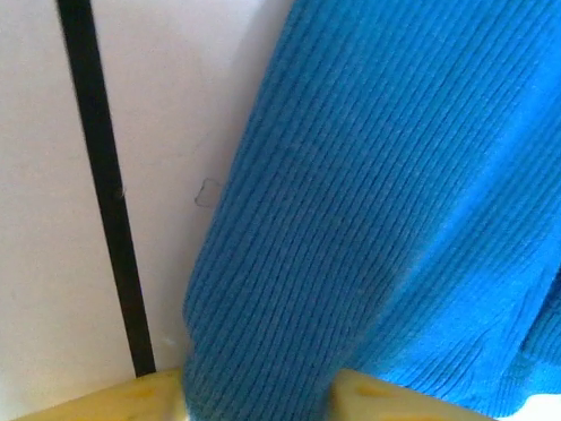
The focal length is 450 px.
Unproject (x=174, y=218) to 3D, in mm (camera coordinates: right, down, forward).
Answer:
(-17, 1, 70)

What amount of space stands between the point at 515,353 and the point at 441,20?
0.295ft

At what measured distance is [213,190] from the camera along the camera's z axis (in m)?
0.070

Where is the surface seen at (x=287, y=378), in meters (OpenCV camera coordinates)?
(0.001, 0.030, 0.080)

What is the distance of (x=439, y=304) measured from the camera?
93 millimetres

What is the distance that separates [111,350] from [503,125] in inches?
3.05

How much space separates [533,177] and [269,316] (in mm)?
57

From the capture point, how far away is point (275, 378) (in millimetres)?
79

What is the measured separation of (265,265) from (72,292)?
0.031 meters

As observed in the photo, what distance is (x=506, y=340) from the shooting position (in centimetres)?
11.3

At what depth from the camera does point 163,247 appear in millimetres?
71

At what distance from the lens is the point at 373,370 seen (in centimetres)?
9.7

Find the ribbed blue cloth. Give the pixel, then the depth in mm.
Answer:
(406, 155), 73 mm

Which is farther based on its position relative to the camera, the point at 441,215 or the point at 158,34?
the point at 441,215

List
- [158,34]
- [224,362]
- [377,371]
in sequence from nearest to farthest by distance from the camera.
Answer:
[158,34] → [224,362] → [377,371]

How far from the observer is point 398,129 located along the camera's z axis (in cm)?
7.1

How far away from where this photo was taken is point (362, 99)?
6.7 cm

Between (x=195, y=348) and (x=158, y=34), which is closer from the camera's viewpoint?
(x=158, y=34)
